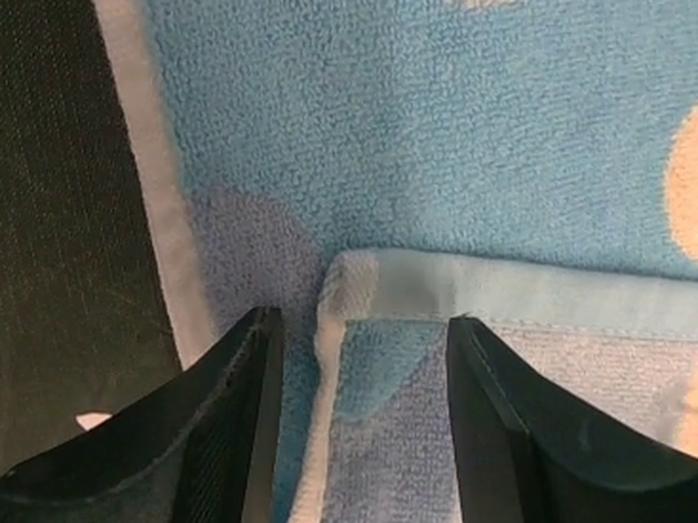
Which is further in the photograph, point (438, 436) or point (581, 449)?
point (438, 436)

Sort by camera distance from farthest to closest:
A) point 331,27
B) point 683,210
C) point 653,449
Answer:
point 683,210
point 331,27
point 653,449

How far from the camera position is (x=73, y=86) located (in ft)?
0.431

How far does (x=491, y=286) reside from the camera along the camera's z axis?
0.158 meters

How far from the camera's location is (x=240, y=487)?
10.1cm

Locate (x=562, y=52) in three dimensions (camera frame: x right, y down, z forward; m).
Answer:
(0.042, -0.041, 0.143)

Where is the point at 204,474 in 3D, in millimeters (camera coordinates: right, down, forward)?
(-15, 23, 81)

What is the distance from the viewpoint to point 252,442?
0.110 m

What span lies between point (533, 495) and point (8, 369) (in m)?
0.115

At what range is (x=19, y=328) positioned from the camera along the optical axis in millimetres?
146

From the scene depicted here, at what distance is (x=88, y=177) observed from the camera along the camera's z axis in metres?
0.138

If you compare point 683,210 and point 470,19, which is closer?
point 470,19

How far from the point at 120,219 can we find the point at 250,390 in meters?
0.050

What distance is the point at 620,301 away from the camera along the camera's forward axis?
0.553 ft

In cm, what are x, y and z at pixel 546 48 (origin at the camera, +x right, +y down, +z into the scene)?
(3.8, -4.1, 14.2)

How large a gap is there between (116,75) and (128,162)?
0.063 feet

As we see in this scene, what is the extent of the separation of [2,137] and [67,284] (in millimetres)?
30

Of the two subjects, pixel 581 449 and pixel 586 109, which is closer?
pixel 581 449

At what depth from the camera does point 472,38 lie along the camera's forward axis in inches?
5.41

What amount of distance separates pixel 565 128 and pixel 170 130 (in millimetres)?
78

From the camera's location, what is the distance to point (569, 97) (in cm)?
14.8

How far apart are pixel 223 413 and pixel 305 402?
6.7 cm

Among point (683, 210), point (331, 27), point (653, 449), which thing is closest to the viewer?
point (653, 449)
